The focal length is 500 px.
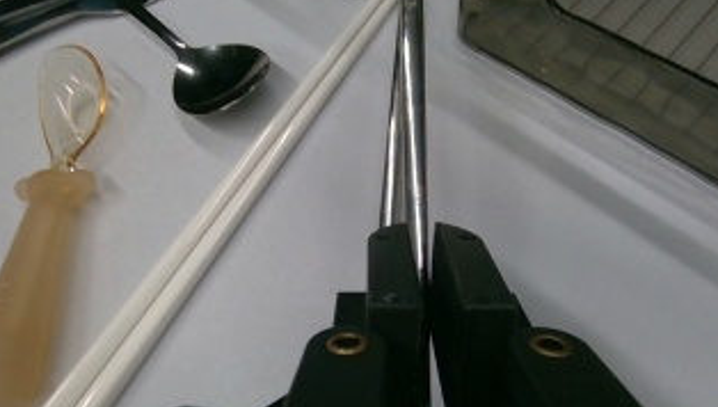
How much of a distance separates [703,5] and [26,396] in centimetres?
26.3

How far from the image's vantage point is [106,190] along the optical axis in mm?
175

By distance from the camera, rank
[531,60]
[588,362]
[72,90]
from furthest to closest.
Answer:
[72,90] → [531,60] → [588,362]

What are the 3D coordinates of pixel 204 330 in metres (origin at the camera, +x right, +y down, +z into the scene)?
(-0.045, 0.037, 0.146)

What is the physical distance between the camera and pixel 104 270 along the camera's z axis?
160 mm

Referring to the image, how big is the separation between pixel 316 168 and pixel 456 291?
10.3 cm

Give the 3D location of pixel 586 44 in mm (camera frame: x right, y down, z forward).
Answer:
(70, -49, 153)

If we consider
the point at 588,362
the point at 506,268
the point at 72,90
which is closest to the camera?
the point at 588,362

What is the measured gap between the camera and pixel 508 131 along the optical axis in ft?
0.564

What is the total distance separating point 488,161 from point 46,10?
199 mm

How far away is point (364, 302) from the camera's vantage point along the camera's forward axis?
0.084 metres

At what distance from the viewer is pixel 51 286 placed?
0.500 feet

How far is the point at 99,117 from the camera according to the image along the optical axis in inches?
7.25

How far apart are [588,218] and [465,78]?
0.222 ft

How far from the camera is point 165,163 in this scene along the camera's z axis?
17.8 centimetres

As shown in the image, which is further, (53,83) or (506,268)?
(53,83)

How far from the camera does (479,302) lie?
2.82 inches

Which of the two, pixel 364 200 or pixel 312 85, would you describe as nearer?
pixel 364 200

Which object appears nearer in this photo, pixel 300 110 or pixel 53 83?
pixel 300 110

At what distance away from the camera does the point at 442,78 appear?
18.6cm

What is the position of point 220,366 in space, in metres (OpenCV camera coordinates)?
(-0.039, 0.046, 0.140)

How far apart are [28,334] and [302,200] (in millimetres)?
88

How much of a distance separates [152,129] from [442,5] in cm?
12.4
